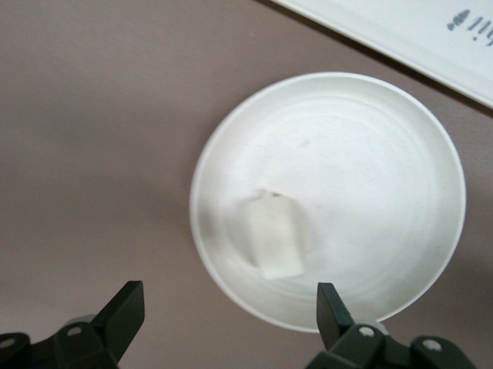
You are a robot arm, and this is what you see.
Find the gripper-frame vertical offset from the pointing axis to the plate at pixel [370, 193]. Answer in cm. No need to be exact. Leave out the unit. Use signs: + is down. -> -5
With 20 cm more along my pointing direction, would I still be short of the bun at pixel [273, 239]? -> No.
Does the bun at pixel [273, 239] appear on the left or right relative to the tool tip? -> right
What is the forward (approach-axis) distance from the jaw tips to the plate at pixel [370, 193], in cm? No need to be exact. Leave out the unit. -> 8
